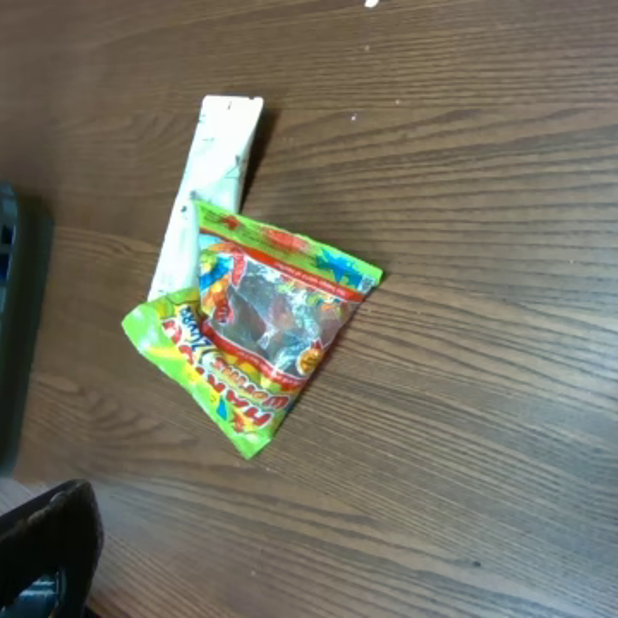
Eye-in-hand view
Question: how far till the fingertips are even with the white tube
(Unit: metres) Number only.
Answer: 0.384

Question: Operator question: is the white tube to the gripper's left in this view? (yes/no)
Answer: Yes

